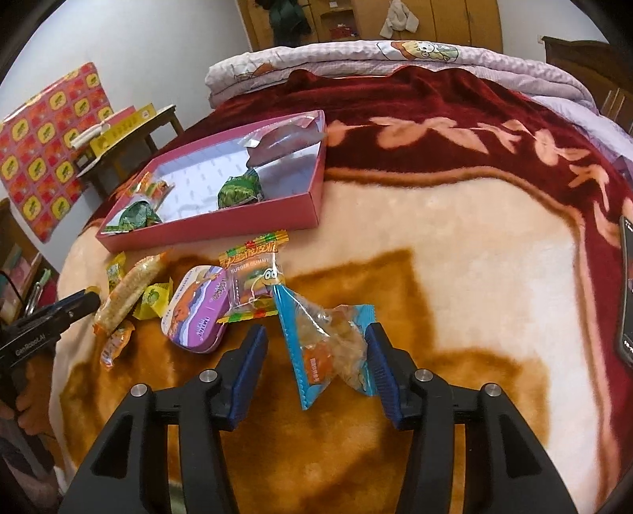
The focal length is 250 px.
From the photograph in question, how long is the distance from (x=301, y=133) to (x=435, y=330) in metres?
0.17

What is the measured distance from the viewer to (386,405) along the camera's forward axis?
74 millimetres

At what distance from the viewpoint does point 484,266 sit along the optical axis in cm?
13.2

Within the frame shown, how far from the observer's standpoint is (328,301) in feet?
0.47

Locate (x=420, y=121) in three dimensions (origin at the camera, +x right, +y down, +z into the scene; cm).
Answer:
(15.0, -19.7, 29.3)

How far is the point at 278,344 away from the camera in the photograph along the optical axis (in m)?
0.13

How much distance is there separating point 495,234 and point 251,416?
0.653 feet

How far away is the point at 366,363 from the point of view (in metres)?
0.10

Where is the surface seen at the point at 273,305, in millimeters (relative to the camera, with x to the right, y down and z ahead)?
(-24, 26, 130)

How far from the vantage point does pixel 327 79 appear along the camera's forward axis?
0.65 metres

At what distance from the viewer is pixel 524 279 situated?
0.12 m

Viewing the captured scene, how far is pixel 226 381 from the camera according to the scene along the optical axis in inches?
2.88

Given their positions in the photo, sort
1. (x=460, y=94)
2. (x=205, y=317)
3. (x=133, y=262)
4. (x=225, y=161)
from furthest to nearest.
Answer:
(x=460, y=94)
(x=225, y=161)
(x=133, y=262)
(x=205, y=317)

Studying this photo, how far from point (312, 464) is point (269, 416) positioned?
3.5 cm

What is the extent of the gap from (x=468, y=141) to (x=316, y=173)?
20.1 centimetres

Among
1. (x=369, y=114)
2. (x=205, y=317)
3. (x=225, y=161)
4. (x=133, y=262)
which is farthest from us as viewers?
(x=369, y=114)

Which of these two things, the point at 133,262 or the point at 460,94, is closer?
the point at 133,262

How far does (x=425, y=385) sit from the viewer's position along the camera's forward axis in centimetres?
6.7

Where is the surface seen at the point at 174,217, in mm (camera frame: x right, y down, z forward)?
(-156, -45, 236)

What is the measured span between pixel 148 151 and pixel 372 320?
1.91 meters

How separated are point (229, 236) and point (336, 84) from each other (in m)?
0.65

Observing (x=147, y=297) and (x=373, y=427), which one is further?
(x=147, y=297)

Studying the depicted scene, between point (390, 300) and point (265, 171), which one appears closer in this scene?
point (390, 300)
